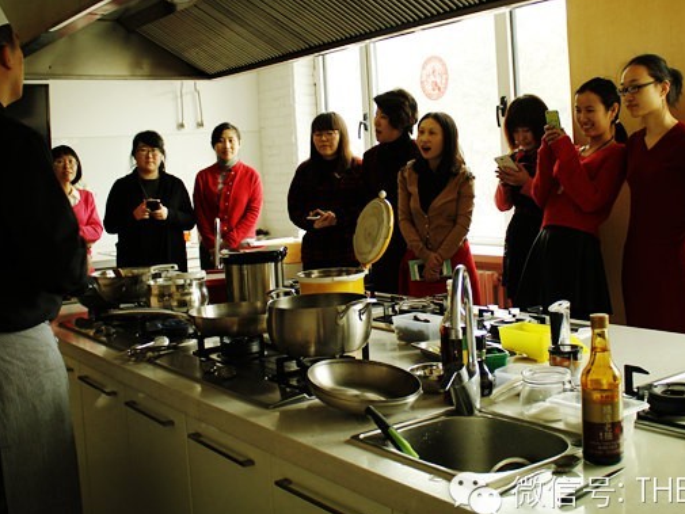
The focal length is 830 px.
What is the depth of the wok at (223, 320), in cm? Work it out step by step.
Edge pixels: (191, 321), (266, 319)
True span ≈ 20.0 cm
Span in pixels = √((266 - 191)² + (321 - 319)²) = 75 px
Depth = focal length × true span / span in pixels = 830 × 20.0 / 75 = 221.3 cm
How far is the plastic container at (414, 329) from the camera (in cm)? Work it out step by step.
Edge pixels: (392, 324), (441, 324)
True span ≈ 13.7 cm
Span in pixels = 441 - 392 = 49 px
Depth = focal length × true span / span in pixels = 830 × 13.7 / 49 = 232.1 cm
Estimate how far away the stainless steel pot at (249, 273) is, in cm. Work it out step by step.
Edge pixels: (222, 269), (284, 269)
True span ≈ 19.2 cm
Span in pixels = 284 - 222 = 62 px
Depth = focal length × true span / span in pixels = 830 × 19.2 / 62 = 257.0 cm
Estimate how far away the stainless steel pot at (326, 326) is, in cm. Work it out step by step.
Edge pixels: (266, 327), (372, 323)
True span ≈ 24.8 cm
Span in pixels = √((372 - 266)² + (327 - 323)²) = 106 px
Depth = focal length × true span / span in pixels = 830 × 24.8 / 106 = 194.2 cm
